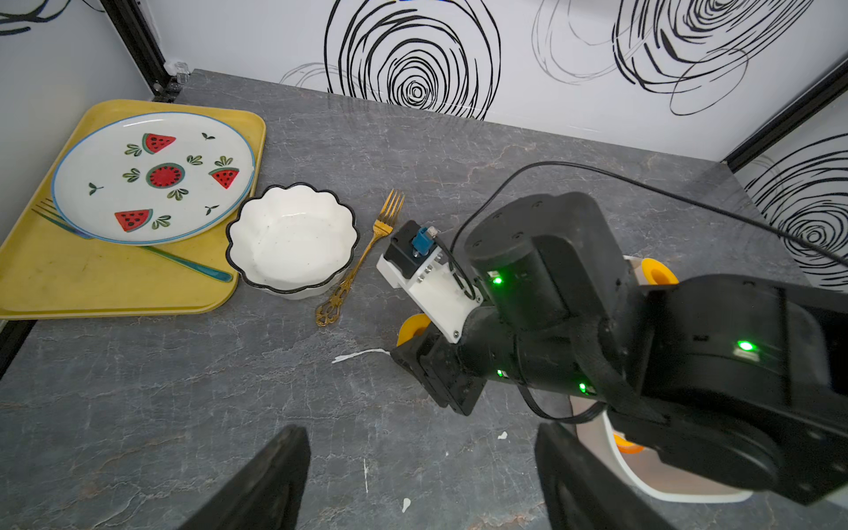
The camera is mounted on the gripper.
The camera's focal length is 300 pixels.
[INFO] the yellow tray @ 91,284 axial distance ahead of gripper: 20.8 centimetres
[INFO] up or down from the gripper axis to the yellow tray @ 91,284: down
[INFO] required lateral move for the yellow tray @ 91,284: left
